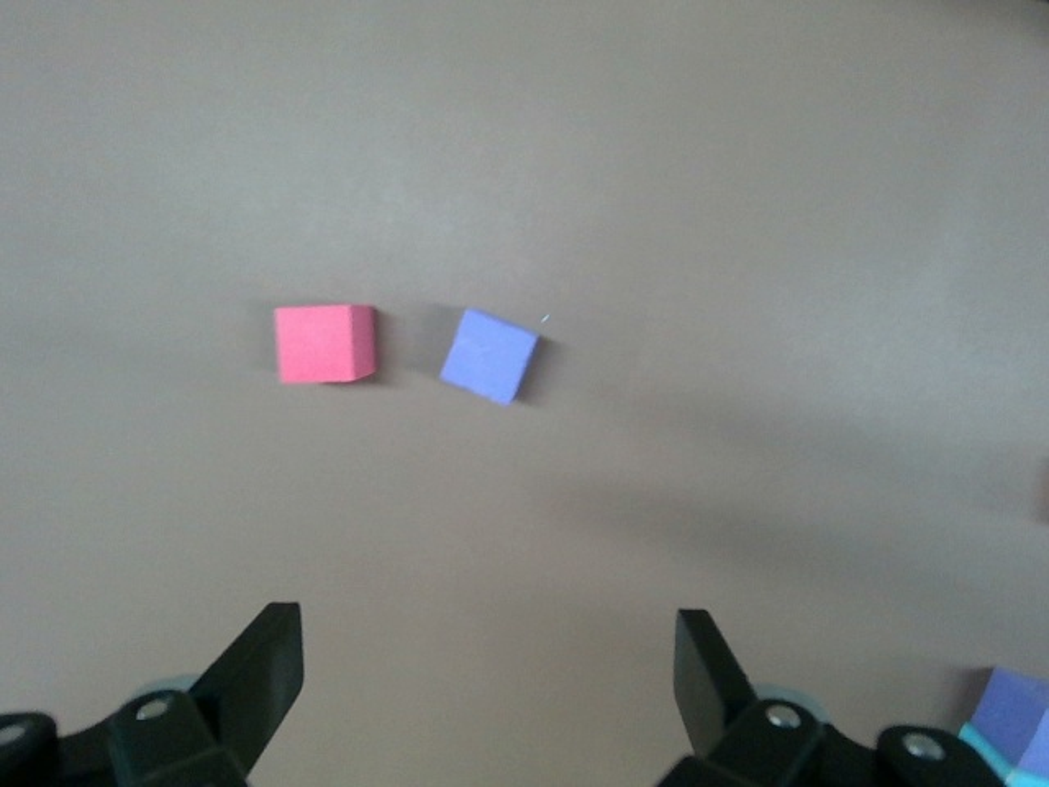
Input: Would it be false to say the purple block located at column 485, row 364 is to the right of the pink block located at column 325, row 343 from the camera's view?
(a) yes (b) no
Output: b
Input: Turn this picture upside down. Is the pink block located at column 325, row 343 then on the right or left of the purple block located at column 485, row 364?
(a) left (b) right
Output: b
